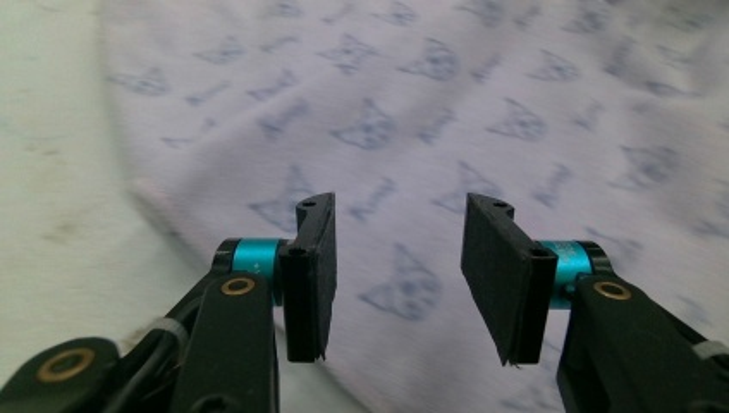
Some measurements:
[INFO] more remote of point x=655, y=107 and point x=52, y=389: Point x=655, y=107.
[INFO] depth at point x=685, y=131: 19.0 centimetres.
[INFO] deeper object, point x=11, y=257 vs point x=423, y=357: Point x=11, y=257.
